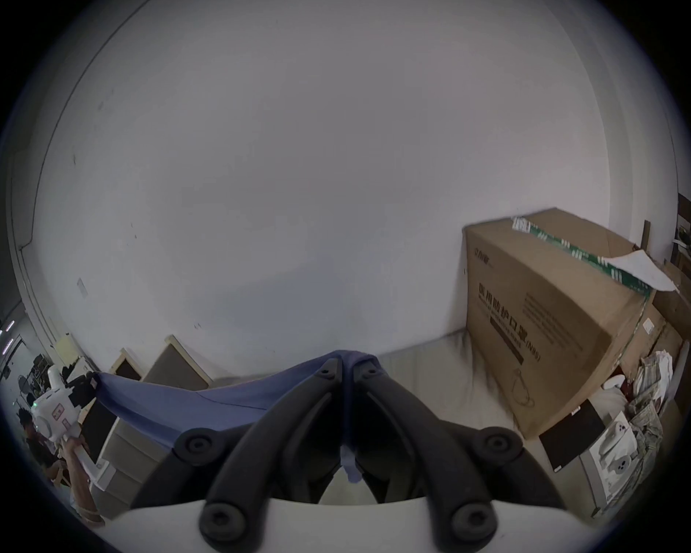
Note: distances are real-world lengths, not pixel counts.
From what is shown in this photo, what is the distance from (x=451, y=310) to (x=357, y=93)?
902 mm

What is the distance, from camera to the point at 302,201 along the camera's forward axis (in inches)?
24.55

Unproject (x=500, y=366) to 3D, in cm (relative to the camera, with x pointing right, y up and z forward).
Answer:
(55.0, -31.8, 56.0)

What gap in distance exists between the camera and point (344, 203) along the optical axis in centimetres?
63.1

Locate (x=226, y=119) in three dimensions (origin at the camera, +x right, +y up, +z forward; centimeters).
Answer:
(-39.4, 51.7, 48.1)

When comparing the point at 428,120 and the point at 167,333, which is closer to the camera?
the point at 428,120

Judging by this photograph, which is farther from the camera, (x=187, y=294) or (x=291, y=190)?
(x=187, y=294)

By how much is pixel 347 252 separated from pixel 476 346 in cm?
68.0

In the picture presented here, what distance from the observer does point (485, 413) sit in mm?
497

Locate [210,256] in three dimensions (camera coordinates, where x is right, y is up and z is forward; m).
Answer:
(-0.521, 0.077, 0.693)

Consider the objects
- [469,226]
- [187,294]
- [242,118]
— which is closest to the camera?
[242,118]

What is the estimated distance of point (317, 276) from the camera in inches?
29.20

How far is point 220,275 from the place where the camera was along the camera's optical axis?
73.0cm

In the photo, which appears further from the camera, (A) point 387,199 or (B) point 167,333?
(B) point 167,333

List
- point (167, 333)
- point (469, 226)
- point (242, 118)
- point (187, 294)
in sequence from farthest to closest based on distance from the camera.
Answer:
1. point (167, 333)
2. point (187, 294)
3. point (469, 226)
4. point (242, 118)

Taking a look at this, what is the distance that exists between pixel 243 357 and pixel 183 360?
41.0 cm

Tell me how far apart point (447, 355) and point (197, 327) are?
1178mm

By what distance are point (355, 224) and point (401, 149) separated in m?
0.29

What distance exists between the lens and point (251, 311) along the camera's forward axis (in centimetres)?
80.7

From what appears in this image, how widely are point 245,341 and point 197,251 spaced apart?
46.9cm

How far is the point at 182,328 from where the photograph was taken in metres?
0.86

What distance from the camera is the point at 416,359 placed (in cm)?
82.0

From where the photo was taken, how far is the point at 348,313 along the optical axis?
0.82 m
